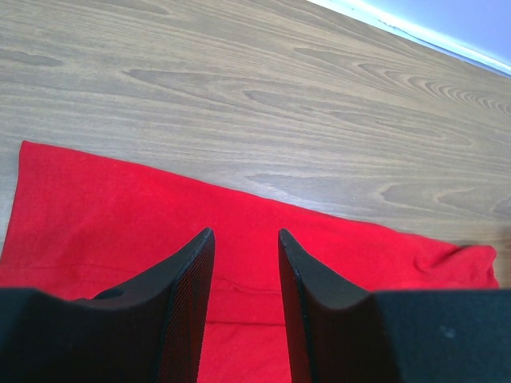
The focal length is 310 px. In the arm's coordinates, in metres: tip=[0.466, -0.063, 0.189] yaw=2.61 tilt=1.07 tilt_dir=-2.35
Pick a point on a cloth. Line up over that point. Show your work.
Cloth: pixel (94, 219)
Spot straight below the gripper: (180, 237)
Gap right in the picture ≈ -0.075 m
Gap up in the picture ≈ 0.015 m
Picture right, in the arm's axes = (cos(yaw), sin(yaw)) = (cos(2.61), sin(2.61)) = (-0.862, 0.507)
Picture up, in the arm's axes = (-sin(yaw), cos(yaw)) = (-0.507, -0.862)
Move = gap right × picture right + gap up × picture up = -0.075 × (-0.862, 0.507) + 0.015 × (-0.507, -0.862) = (0.057, -0.051) m
Target = tip + move = (0.466, -0.063) + (0.057, -0.051) = (0.523, -0.114) m
Length of the move = √(0.057² + (-0.051)²) = 0.076 m
Lined up before moving (within 0.02 m)? 0.076 ≥ 0.02, so no
